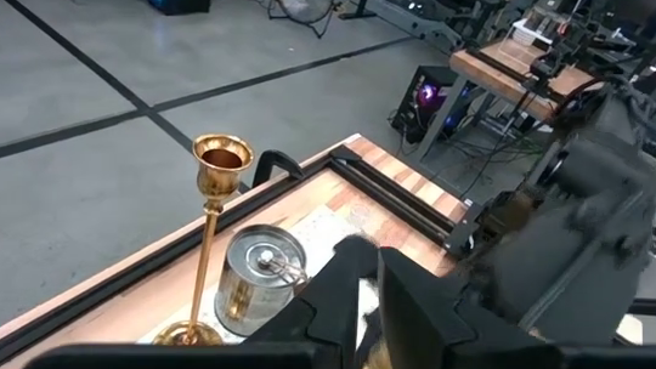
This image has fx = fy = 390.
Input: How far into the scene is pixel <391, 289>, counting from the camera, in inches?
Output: 3.5 in
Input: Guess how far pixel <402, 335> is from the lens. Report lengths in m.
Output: 0.081 m
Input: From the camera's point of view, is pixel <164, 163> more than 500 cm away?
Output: no
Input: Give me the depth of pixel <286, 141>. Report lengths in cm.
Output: 247.3 cm
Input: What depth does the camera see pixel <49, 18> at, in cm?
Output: 276.3 cm
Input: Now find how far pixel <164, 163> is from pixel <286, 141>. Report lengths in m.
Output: 0.748 m
